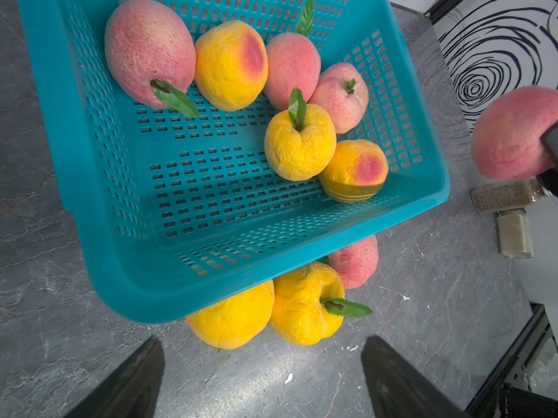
Sliding the camera sideways to get the pink peach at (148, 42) out of the shot quickest, which way should it move, left or right?

right

Placing a thin print of this photo face down on a lightbox and looking down through the paper, which side would the pink peach appear on: right or left?

right

